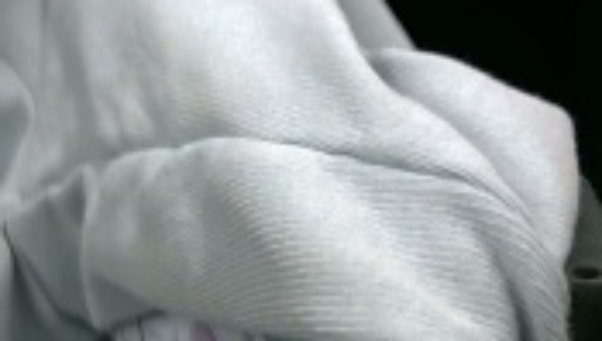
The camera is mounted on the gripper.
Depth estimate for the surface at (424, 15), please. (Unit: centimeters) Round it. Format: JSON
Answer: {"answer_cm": 138}
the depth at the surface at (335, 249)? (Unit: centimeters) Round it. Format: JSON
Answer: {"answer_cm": 8}
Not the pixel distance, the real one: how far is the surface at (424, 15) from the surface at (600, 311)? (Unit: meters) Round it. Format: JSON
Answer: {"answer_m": 1.35}
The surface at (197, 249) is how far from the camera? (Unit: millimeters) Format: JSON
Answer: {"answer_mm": 90}
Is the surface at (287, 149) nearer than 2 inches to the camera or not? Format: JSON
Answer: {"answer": false}
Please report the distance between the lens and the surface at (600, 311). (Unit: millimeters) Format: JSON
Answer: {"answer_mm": 77}
